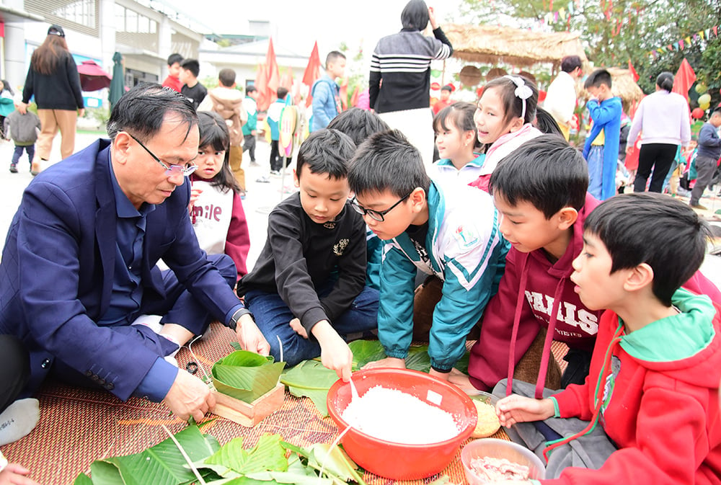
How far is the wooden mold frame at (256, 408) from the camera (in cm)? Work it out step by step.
Opposite edges: (211, 411), (283, 402)
Actual span ≈ 22.8 cm
Span in pixels = √((283 − 211)² + (411 − 402)²) = 73 px
Focal length ≈ 510 px
Distance = focal length × actual span ÷ span in pixels = 510 × 22.8 ÷ 73 = 159.3 cm
